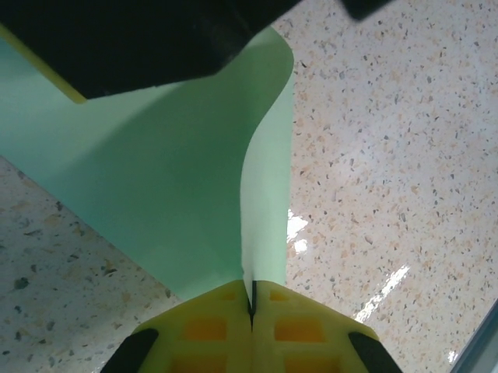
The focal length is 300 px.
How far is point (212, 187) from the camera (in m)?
0.117
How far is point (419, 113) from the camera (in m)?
0.163
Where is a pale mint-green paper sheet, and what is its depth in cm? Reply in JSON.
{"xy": [148, 163], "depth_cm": 10.6}
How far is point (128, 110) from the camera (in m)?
0.102
